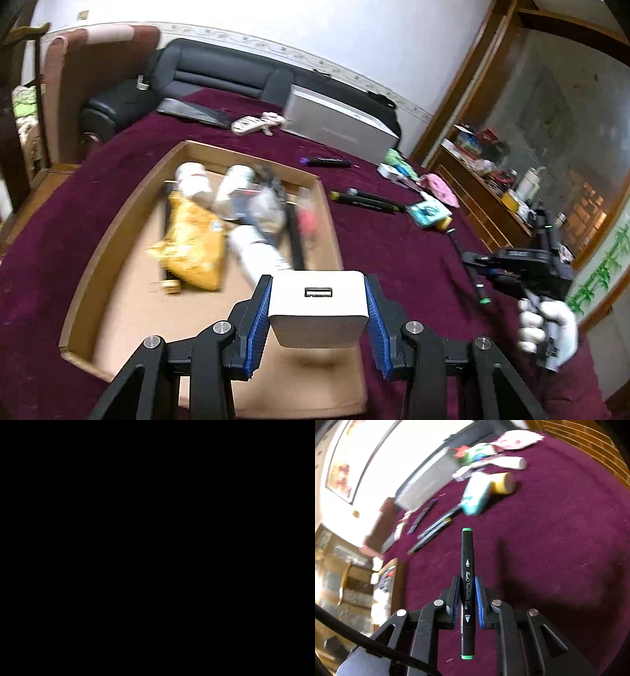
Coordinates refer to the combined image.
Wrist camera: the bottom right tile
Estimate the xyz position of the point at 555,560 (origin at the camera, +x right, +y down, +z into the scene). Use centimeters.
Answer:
(9.8, 1.2, 10.8)

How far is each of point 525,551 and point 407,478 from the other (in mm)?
1679

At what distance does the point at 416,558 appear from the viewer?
29.7 cm

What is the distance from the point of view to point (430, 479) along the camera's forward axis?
14.30 inches

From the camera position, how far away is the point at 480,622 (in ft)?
0.21

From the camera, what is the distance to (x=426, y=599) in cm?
21.0

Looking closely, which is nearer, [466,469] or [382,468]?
[466,469]

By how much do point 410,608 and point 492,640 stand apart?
199 millimetres

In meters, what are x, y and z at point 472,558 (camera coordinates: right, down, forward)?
(0.006, 0.009, 0.127)

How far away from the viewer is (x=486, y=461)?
280 millimetres

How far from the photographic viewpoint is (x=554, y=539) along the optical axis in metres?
0.12

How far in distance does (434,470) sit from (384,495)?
1836mm

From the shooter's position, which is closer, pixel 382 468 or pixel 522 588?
pixel 522 588

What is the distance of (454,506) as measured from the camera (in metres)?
0.29

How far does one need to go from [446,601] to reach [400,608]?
264 mm

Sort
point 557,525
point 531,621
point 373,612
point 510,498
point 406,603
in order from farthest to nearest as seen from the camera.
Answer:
point 373,612, point 406,603, point 510,498, point 557,525, point 531,621

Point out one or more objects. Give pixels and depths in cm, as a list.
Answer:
- yellow roll (502, 483): 16.4 cm
- teal packet (475, 496): 17.9 cm
- maroon cloth (551, 538): 11.9 cm
- white tube (508, 462): 19.4 cm

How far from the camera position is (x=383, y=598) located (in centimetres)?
27.4
